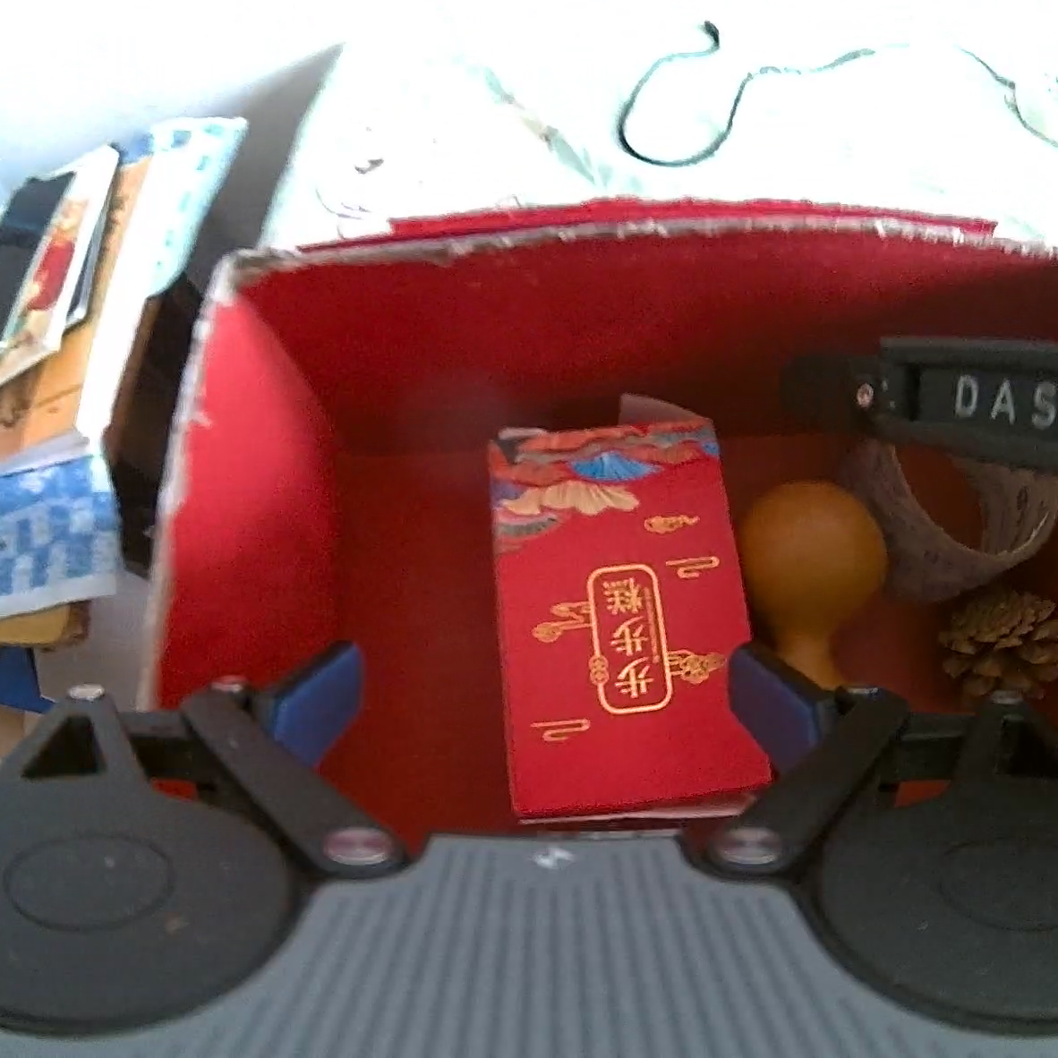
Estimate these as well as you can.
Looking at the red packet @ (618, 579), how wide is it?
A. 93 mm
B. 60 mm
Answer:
A
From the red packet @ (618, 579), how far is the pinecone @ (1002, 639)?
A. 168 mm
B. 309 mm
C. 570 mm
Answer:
A
